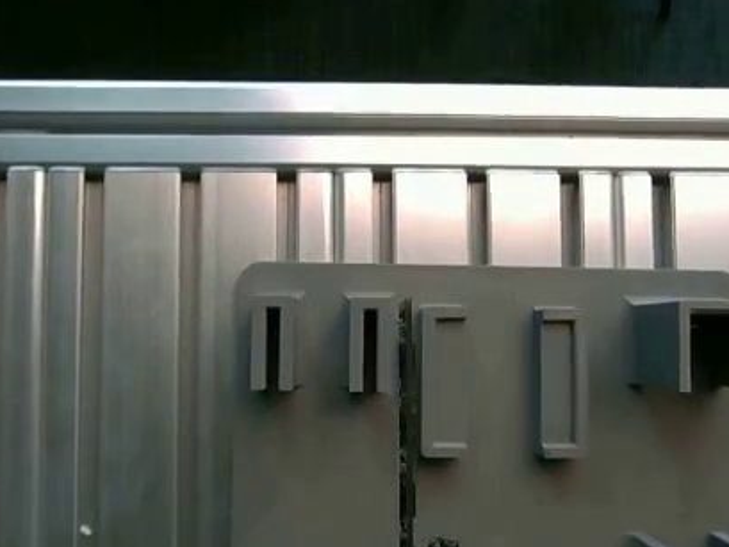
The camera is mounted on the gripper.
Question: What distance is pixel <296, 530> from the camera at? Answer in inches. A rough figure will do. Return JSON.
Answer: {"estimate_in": 11}

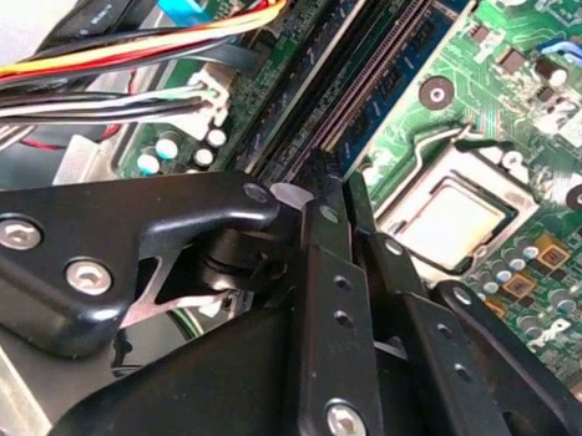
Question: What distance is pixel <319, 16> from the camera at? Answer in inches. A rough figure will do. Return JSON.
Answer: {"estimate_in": 6}

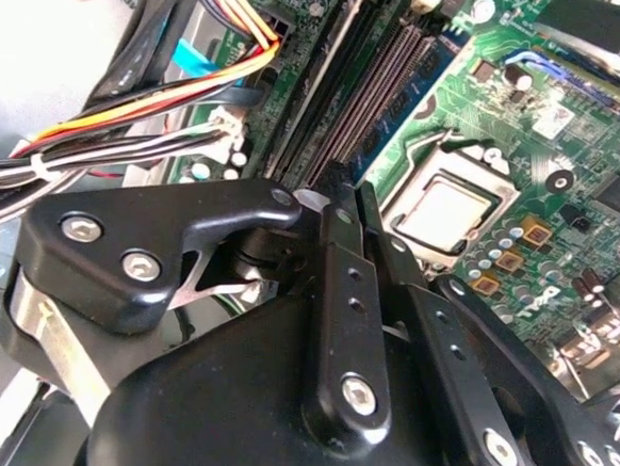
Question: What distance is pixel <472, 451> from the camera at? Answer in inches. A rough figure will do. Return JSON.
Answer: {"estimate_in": 3}

